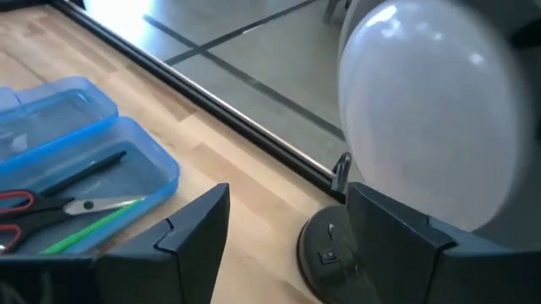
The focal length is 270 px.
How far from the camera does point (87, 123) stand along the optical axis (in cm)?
40.8

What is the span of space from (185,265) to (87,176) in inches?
14.08

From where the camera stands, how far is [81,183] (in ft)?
1.117

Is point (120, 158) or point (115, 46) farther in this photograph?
point (115, 46)

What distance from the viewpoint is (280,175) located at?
16.29 inches

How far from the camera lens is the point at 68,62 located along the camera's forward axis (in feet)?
1.580

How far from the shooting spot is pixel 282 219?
14.46 inches

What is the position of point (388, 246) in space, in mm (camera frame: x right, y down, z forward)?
(35, 28, 80)

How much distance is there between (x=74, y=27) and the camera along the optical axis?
552mm

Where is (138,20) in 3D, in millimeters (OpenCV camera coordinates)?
(-1103, -1101, 2308)

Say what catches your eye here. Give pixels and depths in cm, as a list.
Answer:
- black pen [84, 172]: 34.4 cm
- green pencil [94, 226]: 28.9 cm

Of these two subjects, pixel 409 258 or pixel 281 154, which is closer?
pixel 409 258

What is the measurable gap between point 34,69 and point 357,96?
54.7cm

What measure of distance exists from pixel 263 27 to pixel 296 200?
2.632 metres

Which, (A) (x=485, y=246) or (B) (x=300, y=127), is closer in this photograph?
(A) (x=485, y=246)

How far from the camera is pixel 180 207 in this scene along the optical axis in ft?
1.148

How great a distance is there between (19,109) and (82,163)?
0.476 ft

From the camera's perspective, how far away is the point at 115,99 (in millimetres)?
451
